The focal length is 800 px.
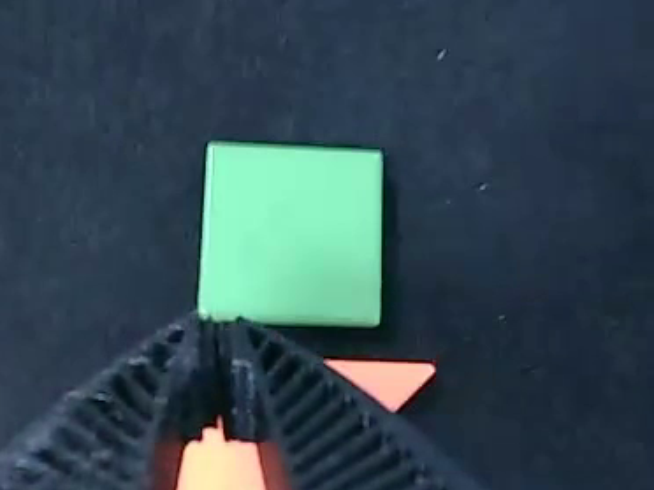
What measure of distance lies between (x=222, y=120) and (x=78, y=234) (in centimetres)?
3.9

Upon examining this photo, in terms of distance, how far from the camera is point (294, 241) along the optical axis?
158 mm

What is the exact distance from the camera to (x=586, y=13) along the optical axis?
0.18 m

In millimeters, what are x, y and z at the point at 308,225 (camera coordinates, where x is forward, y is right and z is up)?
(159, -4, 4)

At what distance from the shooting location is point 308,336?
0.16m

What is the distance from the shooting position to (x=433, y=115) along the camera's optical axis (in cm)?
17.5

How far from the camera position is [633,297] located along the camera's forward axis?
172 mm

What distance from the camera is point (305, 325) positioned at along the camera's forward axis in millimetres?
163

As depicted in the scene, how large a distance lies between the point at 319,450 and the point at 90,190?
0.294 ft

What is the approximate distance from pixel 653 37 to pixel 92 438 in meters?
0.15

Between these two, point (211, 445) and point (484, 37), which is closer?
point (211, 445)

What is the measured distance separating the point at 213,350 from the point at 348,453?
0.113 feet

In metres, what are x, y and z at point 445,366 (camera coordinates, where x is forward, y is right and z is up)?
(0.165, 0.024, -0.025)

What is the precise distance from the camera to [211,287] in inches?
6.11

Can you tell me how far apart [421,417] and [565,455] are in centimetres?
3.0

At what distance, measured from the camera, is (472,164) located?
17.4 cm

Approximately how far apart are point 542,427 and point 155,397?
0.294ft

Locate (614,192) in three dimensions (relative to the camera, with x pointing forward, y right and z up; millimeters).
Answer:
(176, 62, 11)

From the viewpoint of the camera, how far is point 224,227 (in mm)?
158
